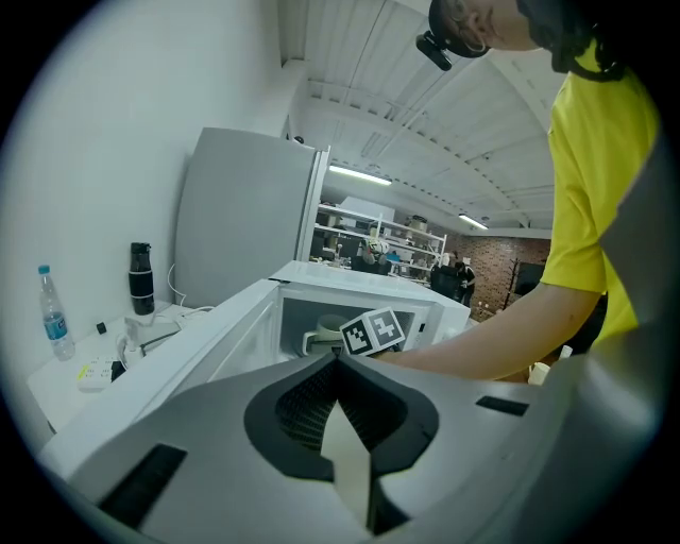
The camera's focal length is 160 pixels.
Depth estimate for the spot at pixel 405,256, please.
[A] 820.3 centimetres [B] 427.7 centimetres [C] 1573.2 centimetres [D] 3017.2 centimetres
[B]

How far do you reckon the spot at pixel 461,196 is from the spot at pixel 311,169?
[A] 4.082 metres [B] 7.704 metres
[A]

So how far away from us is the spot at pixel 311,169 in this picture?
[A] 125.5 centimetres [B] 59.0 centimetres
[B]

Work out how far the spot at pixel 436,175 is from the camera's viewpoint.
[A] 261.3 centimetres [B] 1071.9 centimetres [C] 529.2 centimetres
[A]

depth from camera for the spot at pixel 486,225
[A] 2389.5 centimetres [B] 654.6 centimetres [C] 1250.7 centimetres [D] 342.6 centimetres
[D]

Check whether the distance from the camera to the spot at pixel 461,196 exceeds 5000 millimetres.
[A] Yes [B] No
[B]

